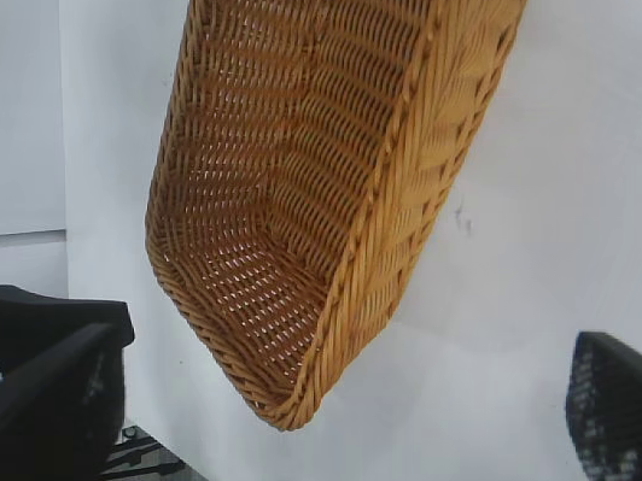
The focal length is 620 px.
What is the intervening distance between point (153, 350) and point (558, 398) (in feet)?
1.339

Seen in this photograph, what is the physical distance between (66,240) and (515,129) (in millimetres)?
594

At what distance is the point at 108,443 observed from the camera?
0.117 m

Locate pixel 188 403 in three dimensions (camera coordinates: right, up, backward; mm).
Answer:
(-114, -142, -553)

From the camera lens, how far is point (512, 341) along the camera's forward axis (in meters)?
0.301

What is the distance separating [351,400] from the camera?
39.4 centimetres

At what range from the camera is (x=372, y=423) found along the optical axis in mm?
382

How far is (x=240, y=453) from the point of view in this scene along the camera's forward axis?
498 millimetres

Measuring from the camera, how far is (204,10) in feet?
1.141

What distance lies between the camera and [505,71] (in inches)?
11.23

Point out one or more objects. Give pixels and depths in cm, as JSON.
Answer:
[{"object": "basket", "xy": [320, 174], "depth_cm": 38.9}]

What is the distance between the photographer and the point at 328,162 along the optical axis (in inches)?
15.02

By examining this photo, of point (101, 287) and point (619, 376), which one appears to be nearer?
point (619, 376)

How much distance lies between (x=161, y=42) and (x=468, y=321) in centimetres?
37.1

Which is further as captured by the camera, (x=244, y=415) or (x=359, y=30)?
(x=244, y=415)

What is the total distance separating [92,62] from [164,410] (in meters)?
0.357

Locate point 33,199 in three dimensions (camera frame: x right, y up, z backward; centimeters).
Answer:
(-32.8, 4.8, -72.8)

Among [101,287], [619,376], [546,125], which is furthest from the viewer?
[101,287]
